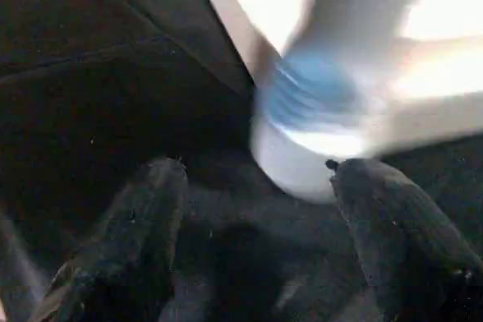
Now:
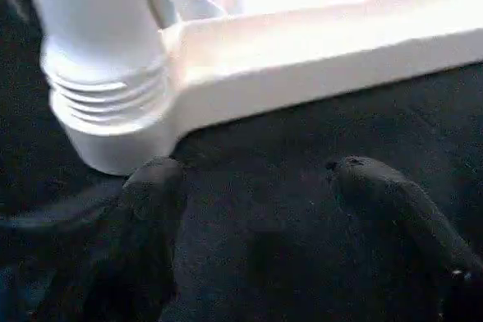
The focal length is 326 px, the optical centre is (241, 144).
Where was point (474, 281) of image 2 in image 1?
on the gripper
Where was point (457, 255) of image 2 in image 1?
on the gripper
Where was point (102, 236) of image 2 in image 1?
on the gripper
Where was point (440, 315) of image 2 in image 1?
on the gripper
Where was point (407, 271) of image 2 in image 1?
on the gripper
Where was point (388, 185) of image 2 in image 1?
on the gripper
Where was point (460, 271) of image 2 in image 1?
on the gripper
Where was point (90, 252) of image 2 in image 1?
on the gripper
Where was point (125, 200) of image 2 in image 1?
on the gripper
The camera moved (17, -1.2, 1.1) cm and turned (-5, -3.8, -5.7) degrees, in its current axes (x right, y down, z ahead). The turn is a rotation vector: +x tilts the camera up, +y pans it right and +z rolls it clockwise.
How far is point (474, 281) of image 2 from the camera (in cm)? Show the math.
Same point in image 1: it moves with the camera, so can't triangulate
Depth: about 5.9 cm
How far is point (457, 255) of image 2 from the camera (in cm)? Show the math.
Same point in image 1: it moves with the camera, so can't triangulate
Depth: about 6.2 cm
